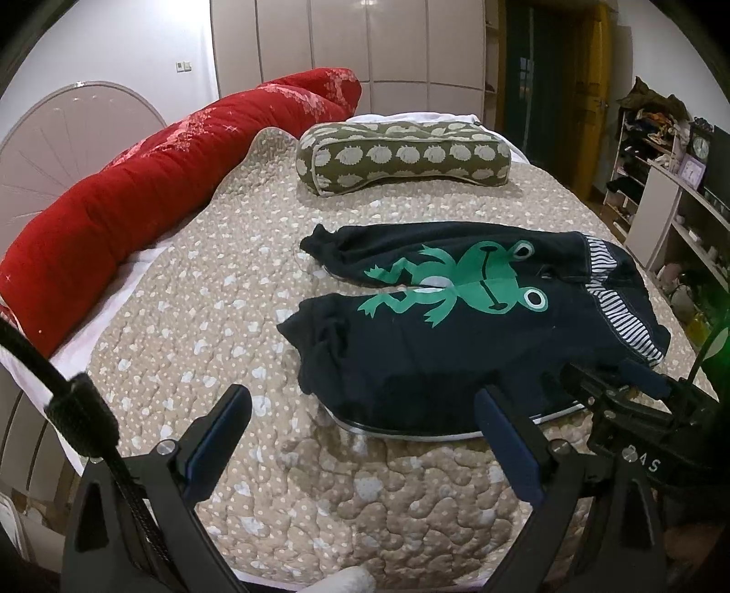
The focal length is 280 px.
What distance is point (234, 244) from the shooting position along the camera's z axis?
0.36 m

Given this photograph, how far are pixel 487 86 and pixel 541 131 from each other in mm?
903

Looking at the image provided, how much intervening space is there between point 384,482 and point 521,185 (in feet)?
1.95

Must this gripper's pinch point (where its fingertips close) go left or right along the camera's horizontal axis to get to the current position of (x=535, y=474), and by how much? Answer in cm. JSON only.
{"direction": "right", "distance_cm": 4.8}

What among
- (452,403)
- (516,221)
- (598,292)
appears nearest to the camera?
(452,403)

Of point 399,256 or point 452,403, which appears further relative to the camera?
point 399,256

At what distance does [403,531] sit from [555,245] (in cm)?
32.0

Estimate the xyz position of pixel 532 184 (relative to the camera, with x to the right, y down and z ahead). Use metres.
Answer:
(0.372, -0.271, 0.495)

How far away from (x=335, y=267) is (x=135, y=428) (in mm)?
245

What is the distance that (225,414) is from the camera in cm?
8.9

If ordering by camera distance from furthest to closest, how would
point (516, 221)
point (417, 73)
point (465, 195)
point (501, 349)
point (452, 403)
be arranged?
point (417, 73) > point (465, 195) > point (516, 221) > point (501, 349) > point (452, 403)

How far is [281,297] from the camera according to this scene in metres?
0.28

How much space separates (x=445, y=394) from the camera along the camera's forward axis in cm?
19.2

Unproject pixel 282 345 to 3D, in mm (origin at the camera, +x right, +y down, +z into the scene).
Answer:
(-70, 33, 238)

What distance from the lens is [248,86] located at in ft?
5.20

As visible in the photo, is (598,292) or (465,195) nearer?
(598,292)

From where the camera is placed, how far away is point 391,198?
1.404 ft

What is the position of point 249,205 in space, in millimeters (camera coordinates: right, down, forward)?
(-215, -193, 475)

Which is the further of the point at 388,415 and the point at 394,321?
the point at 394,321

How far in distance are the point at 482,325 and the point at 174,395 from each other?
0.28m

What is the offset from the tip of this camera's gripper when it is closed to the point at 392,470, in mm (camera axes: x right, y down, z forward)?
(20, 73, 32)

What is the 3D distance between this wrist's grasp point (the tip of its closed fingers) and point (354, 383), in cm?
5.8

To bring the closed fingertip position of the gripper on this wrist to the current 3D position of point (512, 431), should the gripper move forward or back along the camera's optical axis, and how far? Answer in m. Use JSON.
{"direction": "back", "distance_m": 0.054}

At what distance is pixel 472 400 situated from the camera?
189 millimetres

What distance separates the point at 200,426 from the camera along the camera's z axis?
0.257 ft

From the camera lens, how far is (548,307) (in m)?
0.24

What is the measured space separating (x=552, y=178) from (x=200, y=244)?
2.650ft
